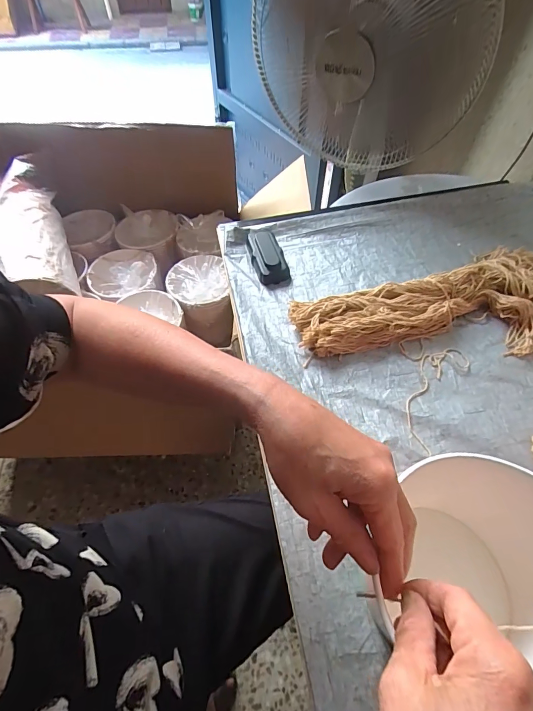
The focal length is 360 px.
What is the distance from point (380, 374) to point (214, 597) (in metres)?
0.331

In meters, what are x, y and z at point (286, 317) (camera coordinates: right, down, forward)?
(0.030, -0.058, 0.537)

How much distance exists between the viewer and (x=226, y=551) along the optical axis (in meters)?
0.465

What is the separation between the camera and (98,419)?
0.738 meters

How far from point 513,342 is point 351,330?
0.748 feet

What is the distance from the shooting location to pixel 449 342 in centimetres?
50.7

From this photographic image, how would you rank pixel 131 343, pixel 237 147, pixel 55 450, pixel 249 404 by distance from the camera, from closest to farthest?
pixel 249 404 < pixel 131 343 < pixel 55 450 < pixel 237 147

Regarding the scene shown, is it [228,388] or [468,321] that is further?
[468,321]

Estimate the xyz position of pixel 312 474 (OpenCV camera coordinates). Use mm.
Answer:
(29, 73, 231)

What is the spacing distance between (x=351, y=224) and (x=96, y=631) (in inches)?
25.53

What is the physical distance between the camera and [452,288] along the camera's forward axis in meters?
0.523

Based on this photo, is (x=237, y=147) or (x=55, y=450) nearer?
(x=55, y=450)

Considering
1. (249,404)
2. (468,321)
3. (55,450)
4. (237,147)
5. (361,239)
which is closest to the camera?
(249,404)

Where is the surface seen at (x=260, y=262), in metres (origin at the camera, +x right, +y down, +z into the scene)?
(-0.009, -0.150, 0.576)

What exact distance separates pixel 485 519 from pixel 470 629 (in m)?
0.184

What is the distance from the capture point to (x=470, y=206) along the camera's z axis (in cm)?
66.5

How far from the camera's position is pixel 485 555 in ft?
1.115

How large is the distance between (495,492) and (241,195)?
63.04 inches

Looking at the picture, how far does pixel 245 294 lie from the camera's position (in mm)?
557

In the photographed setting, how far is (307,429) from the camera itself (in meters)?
0.235

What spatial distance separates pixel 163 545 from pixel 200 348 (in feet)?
0.956

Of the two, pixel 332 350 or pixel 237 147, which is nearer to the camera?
pixel 332 350

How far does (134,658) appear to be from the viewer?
339 mm
